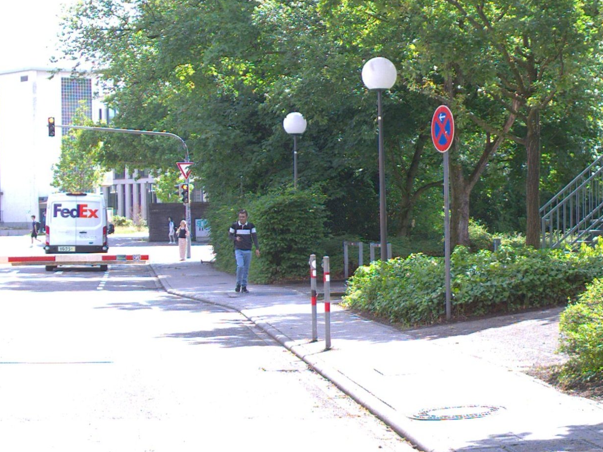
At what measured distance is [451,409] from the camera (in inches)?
508

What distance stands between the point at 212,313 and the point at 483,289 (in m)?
7.30

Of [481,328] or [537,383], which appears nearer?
[537,383]

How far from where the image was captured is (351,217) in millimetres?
46438

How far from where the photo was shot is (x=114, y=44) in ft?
198

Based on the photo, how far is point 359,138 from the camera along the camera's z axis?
137 ft

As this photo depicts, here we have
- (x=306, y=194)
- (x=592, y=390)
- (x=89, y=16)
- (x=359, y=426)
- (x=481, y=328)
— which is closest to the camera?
(x=359, y=426)

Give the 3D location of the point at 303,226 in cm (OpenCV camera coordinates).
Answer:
(5, 1, 3827)

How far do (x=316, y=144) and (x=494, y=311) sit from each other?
2290 cm

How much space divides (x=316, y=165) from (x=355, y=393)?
29.3m

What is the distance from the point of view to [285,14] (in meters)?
38.4

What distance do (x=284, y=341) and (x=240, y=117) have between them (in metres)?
26.2

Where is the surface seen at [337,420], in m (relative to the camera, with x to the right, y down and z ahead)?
(0.27, 1.46, 12.71)

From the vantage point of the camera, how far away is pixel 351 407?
13.8 m

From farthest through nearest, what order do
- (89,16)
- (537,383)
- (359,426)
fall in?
(89,16) > (537,383) > (359,426)

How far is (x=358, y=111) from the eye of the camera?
4236 cm

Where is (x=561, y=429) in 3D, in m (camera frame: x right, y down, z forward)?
(1.77, 1.38, 11.48)

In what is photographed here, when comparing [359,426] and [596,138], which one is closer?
[359,426]

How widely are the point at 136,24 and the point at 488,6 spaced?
38.3m

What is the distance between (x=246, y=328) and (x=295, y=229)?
14.3m

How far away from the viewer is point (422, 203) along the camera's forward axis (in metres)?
43.0

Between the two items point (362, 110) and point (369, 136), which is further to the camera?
point (362, 110)

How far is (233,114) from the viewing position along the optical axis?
46288 millimetres
